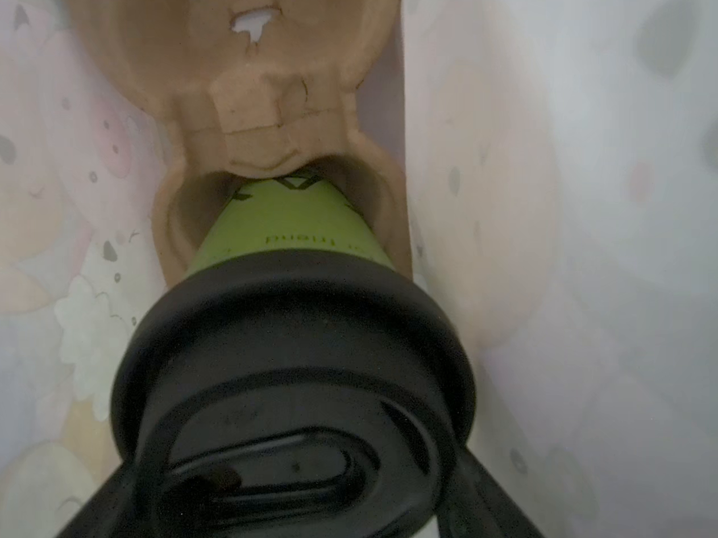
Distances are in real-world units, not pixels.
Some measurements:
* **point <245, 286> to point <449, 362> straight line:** 4.4 centimetres.
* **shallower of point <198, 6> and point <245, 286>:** Point <245, 286>.
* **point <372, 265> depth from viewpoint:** 7.9 centimetres.
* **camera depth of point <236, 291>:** 7.0 centimetres.
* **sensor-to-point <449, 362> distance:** 8.5 centimetres.
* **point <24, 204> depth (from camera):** 8.6 centimetres.
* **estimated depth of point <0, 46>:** 8.1 centimetres.
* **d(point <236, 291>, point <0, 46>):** 9.0 centimetres.
